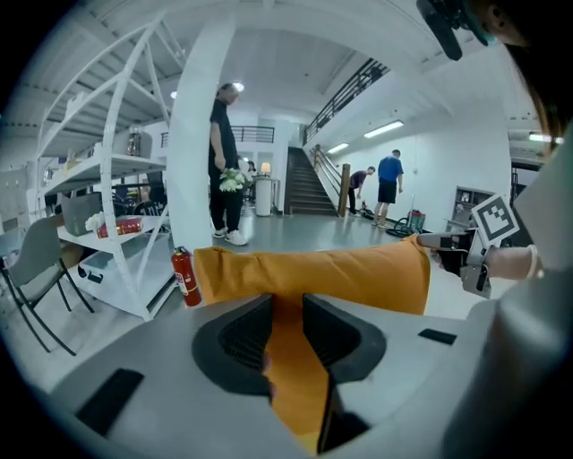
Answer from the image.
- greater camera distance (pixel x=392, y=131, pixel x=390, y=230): Pixel x=392, y=131
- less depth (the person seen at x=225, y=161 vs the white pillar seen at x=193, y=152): The white pillar
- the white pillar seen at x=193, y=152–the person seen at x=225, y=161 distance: 0.26 m
